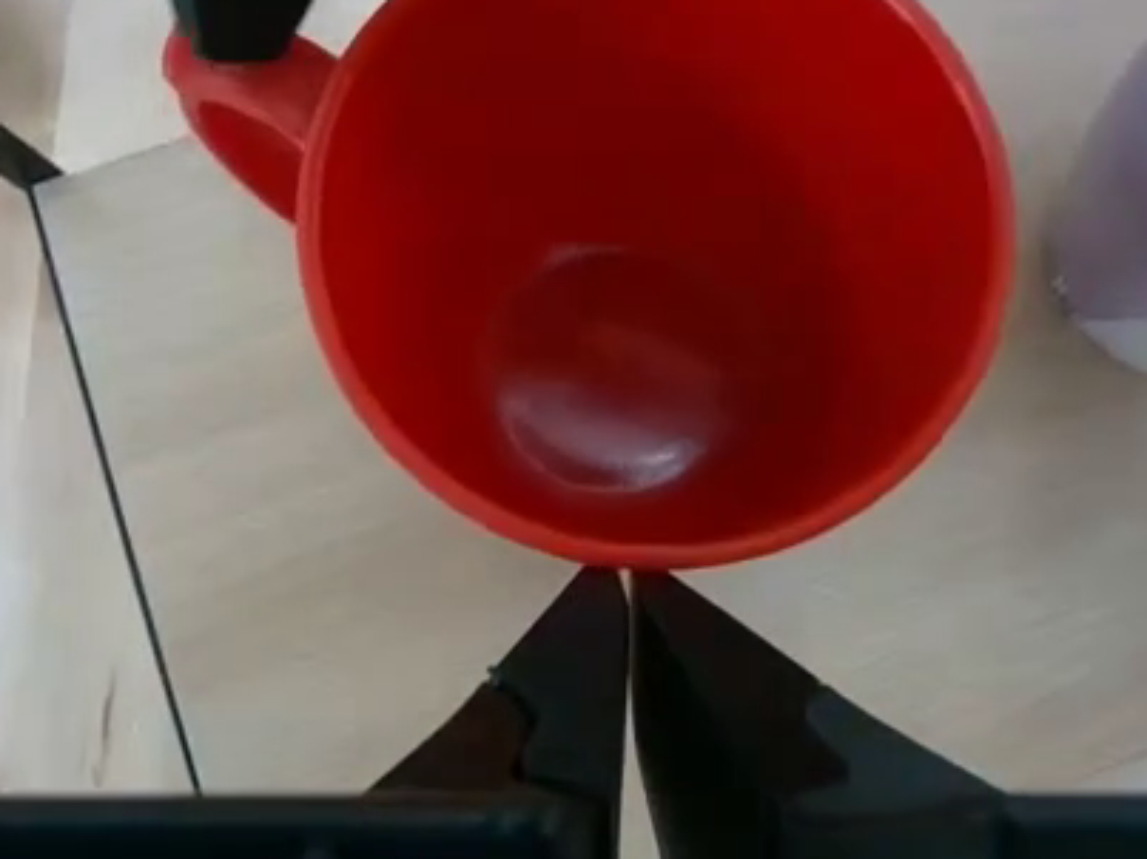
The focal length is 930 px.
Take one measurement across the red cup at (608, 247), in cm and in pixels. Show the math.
Physical size ~ 7.2 cm
Edges: (323, 343), (990, 119)
Size in pixels = sqrt((990 - 323)**2 + (343 - 119)**2) = 704 px
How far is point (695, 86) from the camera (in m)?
0.117
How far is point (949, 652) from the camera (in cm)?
19.4
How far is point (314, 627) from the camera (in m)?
0.196
